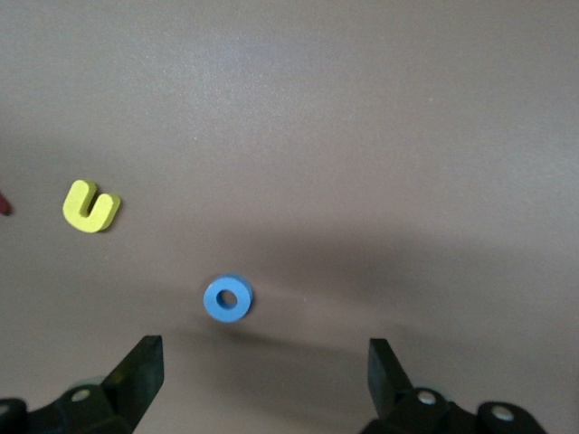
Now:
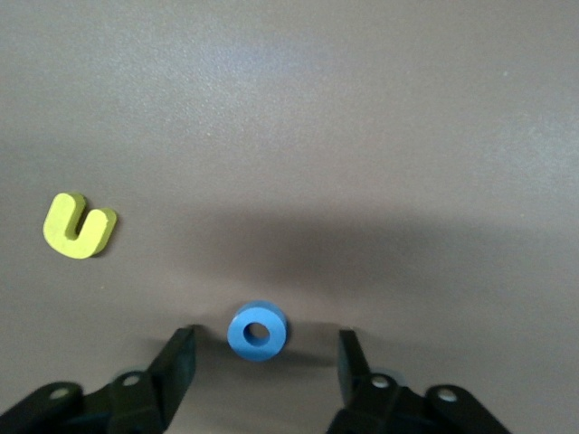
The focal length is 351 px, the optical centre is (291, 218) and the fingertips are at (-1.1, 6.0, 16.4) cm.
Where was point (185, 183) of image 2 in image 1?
[176, 177]
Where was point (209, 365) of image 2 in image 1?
[188, 324]
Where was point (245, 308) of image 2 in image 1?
[219, 278]
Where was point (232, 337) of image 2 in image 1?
[207, 300]
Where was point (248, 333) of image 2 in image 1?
[220, 298]
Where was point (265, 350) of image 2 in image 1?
[232, 313]
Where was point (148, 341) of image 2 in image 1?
[141, 302]
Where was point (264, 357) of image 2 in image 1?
[231, 319]
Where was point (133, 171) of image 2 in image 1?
[135, 165]
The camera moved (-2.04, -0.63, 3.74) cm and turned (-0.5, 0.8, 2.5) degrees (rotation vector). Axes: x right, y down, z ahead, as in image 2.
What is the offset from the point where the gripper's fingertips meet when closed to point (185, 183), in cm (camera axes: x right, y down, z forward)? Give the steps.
Same point in image 1: (176, 177)
Lens distortion: small, but the point shifts too little to triangulate reliably
Depth by eye: about 14.7 cm
Right of the camera = (x - centre x) * depth / focal length = (185 - 291) * 14.7 / 351 = -4.4 cm
Down from the camera = (y - centre y) * depth / focal length = (183 - 218) * 14.7 / 351 = -1.5 cm
From the fingertips = (right, down, depth) - fingertips = (-4.4, -1.5, 14.7) - (-1.1, 6.0, 16.4) = (-3.3, -7.5, -1.7) cm
Would the fingertips close on that exact spot? no
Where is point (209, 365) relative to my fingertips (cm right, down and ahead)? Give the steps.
Same point in image 1: (188, 324)
Lens distortion: small
With the camera's turn undone = (188, 324) rotated by (0.5, -0.8, -2.5) degrees = (188, 326)
Parallax in y = 326 - 365 = -39 px
Pixels from centre = 326 - 218 = 108 px
Depth = (focal length * move down - pixels from centre * move ahead) / parallax = (351 * (-0.63) - 108 * 3.74) / (-39) = (-221.13 - 403.92) / (-39) = -625.05 / (-39) = 16.0 cm
Right of the camera = (x - centre x) * depth / focal length = (209 - 291) * 16.0 / 351 = -3.7 cm
Down from the camera = (y - centre y) * depth / focal length = (365 - 218) * 16.0 / 351 = 6.7 cm
From the fingertips = (right, down, depth) - fingertips = (-3.7, 6.7, 16.0) - (-1.1, 6.0, 16.4) = (-2.6, 0.7, -0.4) cm
Would the fingertips close on that exact spot? maybe
